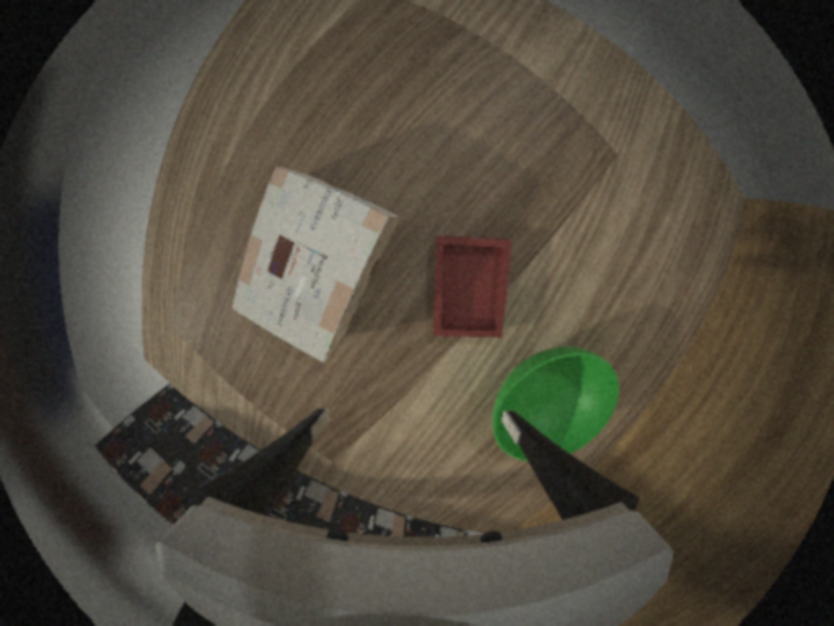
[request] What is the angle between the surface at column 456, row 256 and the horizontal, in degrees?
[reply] 0
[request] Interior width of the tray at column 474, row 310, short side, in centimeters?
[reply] 6
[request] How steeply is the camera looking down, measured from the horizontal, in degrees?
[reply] 71
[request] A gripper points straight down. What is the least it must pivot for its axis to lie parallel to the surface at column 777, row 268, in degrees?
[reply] 0
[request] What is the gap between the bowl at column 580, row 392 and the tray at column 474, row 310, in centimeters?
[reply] 3
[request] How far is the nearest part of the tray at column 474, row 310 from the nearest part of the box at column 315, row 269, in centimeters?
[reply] 4
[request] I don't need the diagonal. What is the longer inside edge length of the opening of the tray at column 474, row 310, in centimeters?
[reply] 8
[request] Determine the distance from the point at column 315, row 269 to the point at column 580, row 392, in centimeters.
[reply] 33
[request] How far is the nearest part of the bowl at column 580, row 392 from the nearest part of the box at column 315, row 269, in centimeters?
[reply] 17
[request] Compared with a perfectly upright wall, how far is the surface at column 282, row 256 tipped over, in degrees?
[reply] 90
